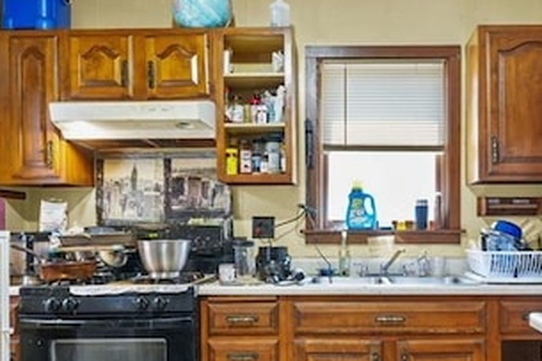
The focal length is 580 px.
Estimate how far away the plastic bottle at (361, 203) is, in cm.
334.6
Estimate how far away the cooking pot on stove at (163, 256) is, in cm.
293.9
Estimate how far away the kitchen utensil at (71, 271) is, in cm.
282.4
